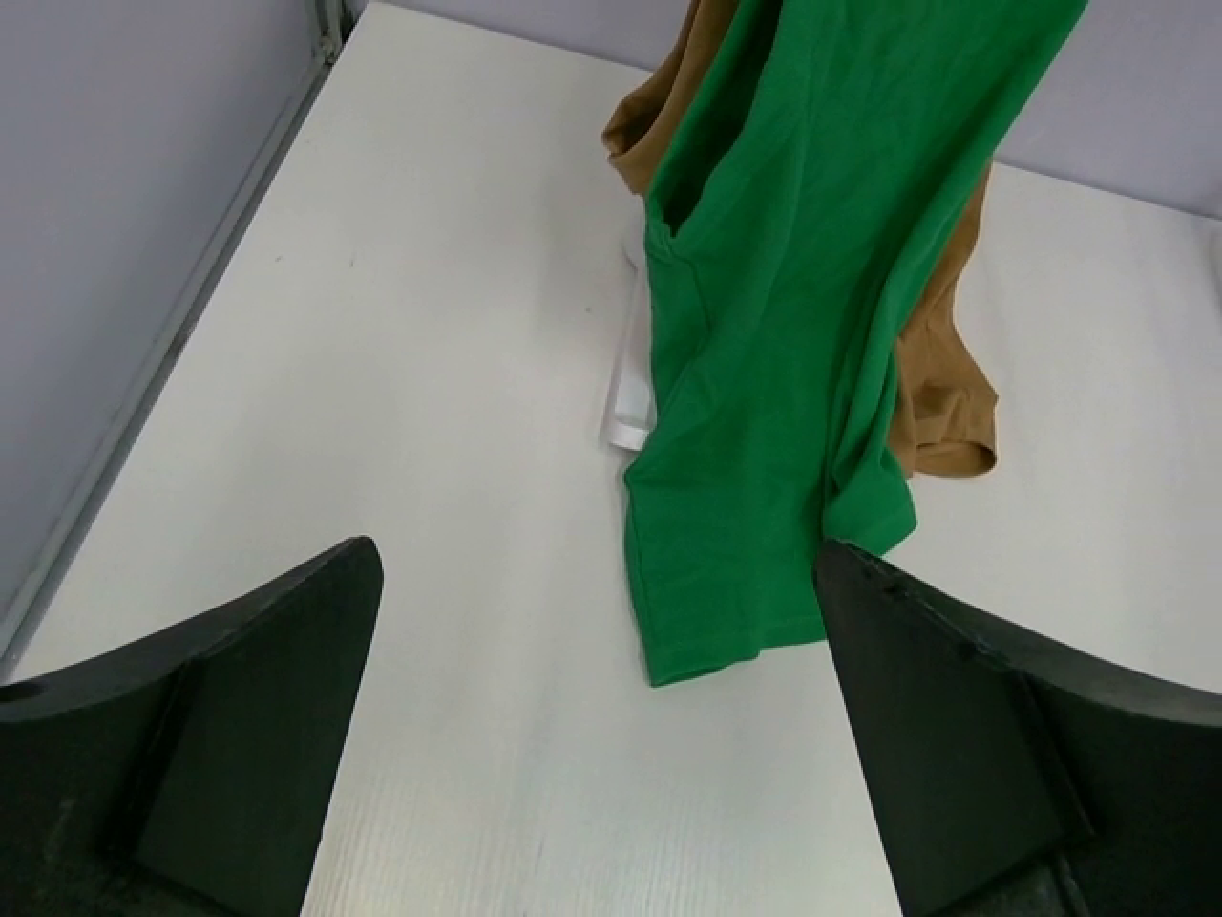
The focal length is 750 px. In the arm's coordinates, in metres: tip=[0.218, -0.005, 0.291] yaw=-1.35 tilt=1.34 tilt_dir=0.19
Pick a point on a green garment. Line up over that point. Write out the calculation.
Green garment: at (842, 128)
Going straight down, the gripper lands at: (526, 740)
Offset right in the image ≈ 0.126 m
Offset up in the image ≈ 0.262 m
Image right, in the arm's axes = (cos(yaw), sin(yaw)) = (cos(-1.35), sin(-1.35)) = (0.219, -0.976)
Image up, in the arm's axes = (-sin(yaw), cos(yaw)) = (0.976, 0.219)
Move = offset right · image right + offset up · image up = 0.126 · (0.219, -0.976) + 0.262 · (0.976, 0.219) = (0.283, -0.066) m
New position = tip + move = (0.218, -0.005) + (0.283, -0.066) = (0.501, -0.071) m
Distance to move = √(0.283² + (-0.066)²) = 0.291 m
Lined up to begin with (within 0.02 m)? 0.291 ≥ 0.02, so no
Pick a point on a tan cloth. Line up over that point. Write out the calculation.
Tan cloth: at (944, 434)
Going straight down, the gripper lands at: (526, 740)
Offset right in the image ≈ 0.270 m
Offset up in the image ≈ 0.201 m
Image right, in the arm's axes = (cos(yaw), sin(yaw)) = (cos(-1.35), sin(-1.35)) = (0.219, -0.976)
Image up, in the arm's axes = (-sin(yaw), cos(yaw)) = (0.976, 0.219)
Move = offset right · image right + offset up · image up = 0.270 · (0.219, -0.976) + 0.201 · (0.976, 0.219) = (0.255, -0.220) m
New position = tip + move = (0.218, -0.005) + (0.255, -0.220) = (0.473, -0.225) m
Distance to move = √(0.255² + (-0.220)²) = 0.337 m
Lined up to begin with (within 0.02 m)? 0.337 ≥ 0.02, so no
